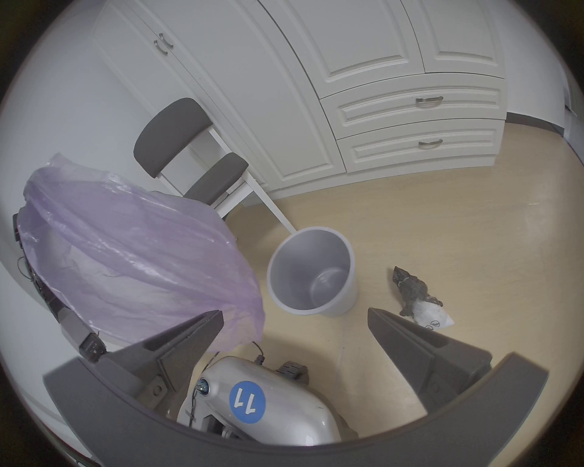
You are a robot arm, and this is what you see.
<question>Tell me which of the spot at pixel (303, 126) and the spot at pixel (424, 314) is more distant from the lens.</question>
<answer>The spot at pixel (303, 126) is farther.</answer>
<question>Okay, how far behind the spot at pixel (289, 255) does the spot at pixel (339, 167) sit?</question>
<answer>The spot at pixel (339, 167) is farther by 9.4 in.</answer>
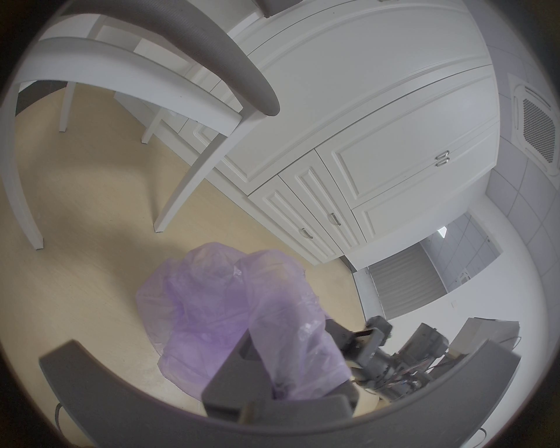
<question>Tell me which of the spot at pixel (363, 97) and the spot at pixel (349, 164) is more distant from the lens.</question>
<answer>The spot at pixel (349, 164) is farther.</answer>
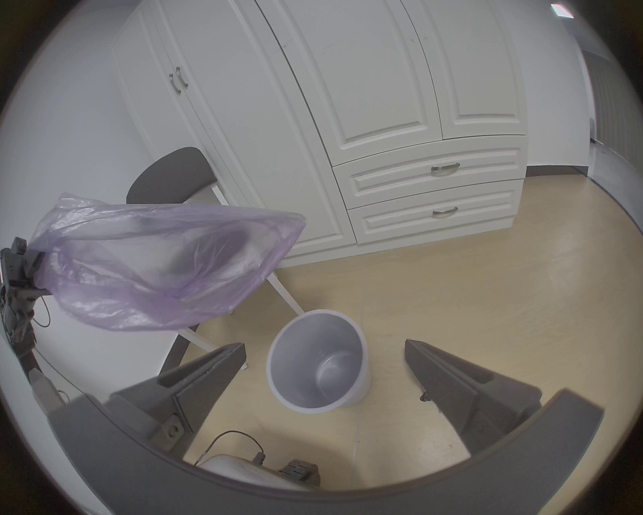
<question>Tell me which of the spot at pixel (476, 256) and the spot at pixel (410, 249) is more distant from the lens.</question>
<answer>The spot at pixel (410, 249) is farther.</answer>
